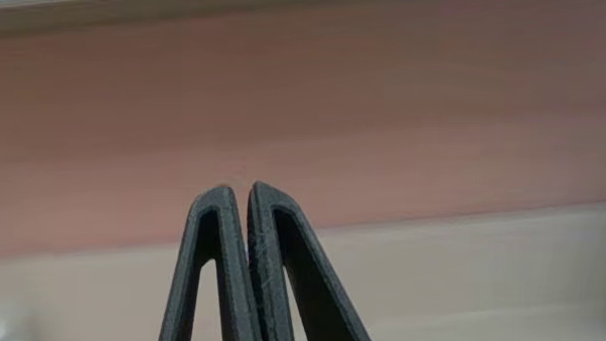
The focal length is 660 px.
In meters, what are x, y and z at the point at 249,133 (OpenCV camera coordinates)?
(-0.040, -0.026, 0.472)

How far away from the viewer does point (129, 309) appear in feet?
1.609

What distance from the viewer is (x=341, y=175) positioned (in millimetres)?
493

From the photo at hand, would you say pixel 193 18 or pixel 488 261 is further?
pixel 488 261

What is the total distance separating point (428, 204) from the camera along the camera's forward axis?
0.509 metres

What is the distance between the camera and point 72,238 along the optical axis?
0.481m

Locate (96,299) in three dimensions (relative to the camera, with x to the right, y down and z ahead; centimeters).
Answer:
(-16.0, 9.9, 48.1)

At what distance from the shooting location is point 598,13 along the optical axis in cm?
47.1

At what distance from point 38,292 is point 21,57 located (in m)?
0.178

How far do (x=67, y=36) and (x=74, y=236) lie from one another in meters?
0.151

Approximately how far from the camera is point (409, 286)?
51.3 centimetres

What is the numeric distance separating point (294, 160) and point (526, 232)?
0.587 ft

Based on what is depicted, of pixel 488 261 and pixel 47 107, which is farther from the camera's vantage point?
pixel 488 261

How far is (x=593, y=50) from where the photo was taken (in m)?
0.480

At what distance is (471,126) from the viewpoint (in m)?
0.491

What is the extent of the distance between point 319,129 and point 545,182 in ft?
0.560

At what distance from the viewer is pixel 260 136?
0.474 metres

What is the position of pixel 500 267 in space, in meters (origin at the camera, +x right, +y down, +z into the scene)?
(0.144, 0.074, 0.515)

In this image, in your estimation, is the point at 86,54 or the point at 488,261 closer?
the point at 86,54

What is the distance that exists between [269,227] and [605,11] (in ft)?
1.384

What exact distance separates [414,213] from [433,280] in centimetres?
5.3
